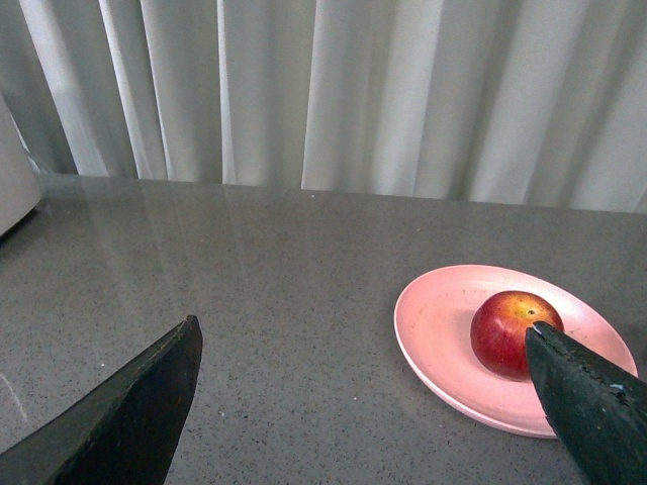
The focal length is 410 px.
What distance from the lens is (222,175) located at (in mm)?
771

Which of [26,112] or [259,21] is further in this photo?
[26,112]

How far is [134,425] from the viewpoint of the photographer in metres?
0.07

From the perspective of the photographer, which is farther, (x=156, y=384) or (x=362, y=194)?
(x=362, y=194)

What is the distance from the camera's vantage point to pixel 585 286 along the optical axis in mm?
511

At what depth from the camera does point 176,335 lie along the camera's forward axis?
89mm

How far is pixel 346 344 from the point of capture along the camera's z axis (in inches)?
16.52

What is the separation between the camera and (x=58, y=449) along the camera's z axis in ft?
0.20

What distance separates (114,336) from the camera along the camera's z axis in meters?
0.43

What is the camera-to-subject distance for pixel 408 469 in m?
0.31

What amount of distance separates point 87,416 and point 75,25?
30.95 inches

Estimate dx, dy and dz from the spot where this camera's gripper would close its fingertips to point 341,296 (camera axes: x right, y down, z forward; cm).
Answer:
(1.3, 3.7, 38.5)

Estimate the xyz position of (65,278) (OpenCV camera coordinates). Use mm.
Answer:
(-332, 39, 515)

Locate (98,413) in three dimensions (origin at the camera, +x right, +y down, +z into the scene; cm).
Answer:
(-3.8, 2.8, 6.7)

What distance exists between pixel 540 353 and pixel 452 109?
619 millimetres

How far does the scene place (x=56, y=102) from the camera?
2.362 ft

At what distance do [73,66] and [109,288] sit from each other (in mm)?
423

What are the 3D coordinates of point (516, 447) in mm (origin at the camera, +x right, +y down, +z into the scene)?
(157, 162, 325)

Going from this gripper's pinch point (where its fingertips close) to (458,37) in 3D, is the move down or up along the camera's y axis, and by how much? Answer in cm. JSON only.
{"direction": "up", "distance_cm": 32.6}

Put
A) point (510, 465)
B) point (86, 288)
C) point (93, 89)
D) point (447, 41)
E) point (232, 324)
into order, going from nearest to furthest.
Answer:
point (510, 465) < point (232, 324) < point (86, 288) < point (447, 41) < point (93, 89)

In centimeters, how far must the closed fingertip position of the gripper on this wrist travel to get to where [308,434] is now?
26.8

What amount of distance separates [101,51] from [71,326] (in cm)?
49.7

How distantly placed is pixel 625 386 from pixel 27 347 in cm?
50.1

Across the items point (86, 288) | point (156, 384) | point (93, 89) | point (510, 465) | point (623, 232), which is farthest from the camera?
point (93, 89)

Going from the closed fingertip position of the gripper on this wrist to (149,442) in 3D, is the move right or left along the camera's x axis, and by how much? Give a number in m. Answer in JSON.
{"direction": "left", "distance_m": 0.042}

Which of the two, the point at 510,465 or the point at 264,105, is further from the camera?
the point at 264,105

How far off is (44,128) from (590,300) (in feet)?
3.14
